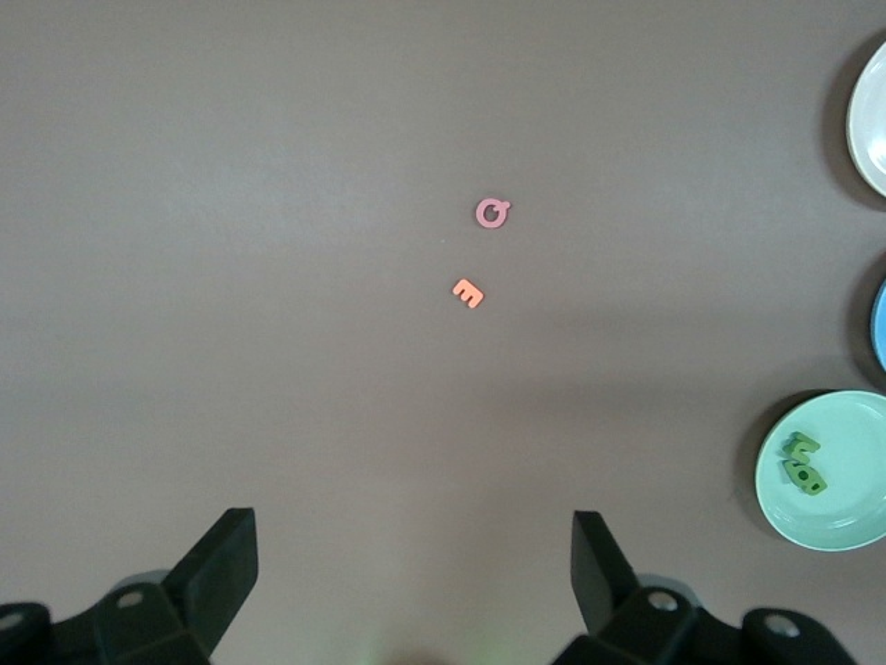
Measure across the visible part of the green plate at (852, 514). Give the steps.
True size ~ 19.0 cm
Opposite edges: (819, 395), (819, 550)
Size in pixels = 550 - 395 = 155 px
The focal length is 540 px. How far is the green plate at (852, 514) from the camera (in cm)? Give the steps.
Depth = focal length * true size / size in pixels = 540 * 19.0 / 155 = 66.2 cm
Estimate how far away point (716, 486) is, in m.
0.65
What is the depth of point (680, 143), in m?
0.59
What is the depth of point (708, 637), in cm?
10.0
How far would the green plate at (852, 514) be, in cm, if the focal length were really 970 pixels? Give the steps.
Depth = focal length * true size / size in pixels = 970 * 19.0 / 155 = 118.9 cm
